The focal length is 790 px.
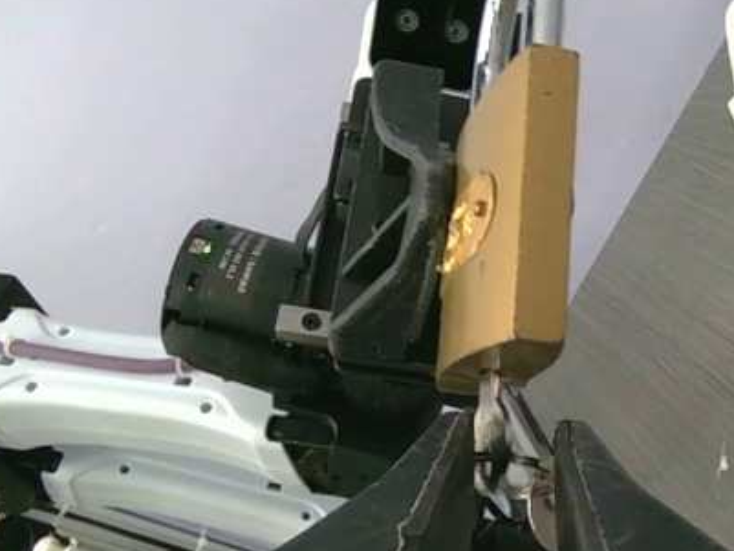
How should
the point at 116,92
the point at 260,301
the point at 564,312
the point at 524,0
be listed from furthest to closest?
the point at 116,92 > the point at 260,301 > the point at 524,0 > the point at 564,312

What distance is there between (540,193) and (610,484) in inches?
1.82

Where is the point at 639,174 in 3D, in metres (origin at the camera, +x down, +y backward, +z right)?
(-0.104, -0.780, 0.277)

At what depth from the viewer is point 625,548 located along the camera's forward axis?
77 mm

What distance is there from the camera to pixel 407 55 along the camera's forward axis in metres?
0.294

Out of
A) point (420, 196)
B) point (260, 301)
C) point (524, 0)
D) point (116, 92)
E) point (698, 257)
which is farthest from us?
point (116, 92)

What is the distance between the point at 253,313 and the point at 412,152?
13.8cm

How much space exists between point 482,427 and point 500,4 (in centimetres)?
8.3

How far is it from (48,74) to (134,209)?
0.127 metres

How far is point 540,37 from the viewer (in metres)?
0.133

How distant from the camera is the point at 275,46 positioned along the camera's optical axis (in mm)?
738

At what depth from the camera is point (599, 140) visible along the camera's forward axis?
0.769 m

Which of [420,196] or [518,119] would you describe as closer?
[518,119]

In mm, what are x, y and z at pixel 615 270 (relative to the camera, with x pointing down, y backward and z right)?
(-6, -679, 221)

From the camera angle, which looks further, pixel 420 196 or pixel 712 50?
pixel 712 50

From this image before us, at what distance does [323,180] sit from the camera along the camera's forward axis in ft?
2.524

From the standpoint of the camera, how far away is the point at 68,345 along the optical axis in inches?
17.09

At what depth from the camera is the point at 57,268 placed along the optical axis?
30.81 inches

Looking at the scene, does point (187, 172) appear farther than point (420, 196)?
Yes

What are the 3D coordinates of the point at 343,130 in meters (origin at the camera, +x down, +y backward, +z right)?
(-0.048, -0.274, -0.006)

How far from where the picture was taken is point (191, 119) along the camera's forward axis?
752mm

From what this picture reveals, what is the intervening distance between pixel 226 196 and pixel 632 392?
0.413 meters
